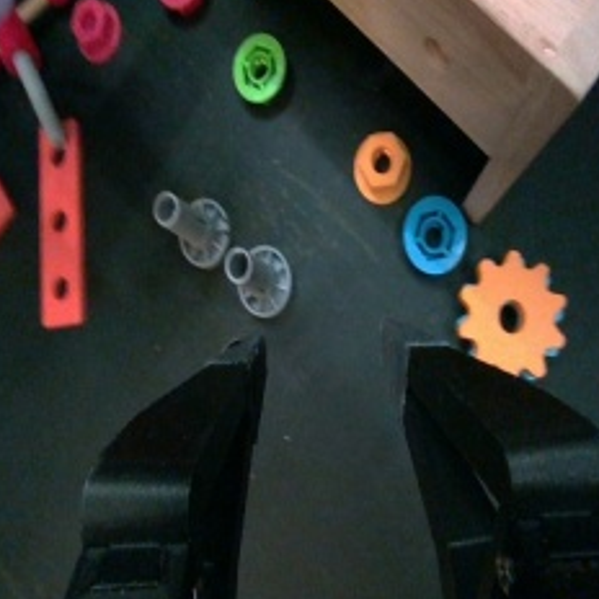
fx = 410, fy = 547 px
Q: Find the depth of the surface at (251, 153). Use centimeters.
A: About 25.5 cm
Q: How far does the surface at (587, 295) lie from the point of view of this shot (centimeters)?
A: About 21.5 cm
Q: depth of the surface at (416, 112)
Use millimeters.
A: About 238 mm
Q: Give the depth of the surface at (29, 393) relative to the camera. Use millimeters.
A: About 274 mm
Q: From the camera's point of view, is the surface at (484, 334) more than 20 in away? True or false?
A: False
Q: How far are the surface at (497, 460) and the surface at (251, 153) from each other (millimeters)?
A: About 213 mm
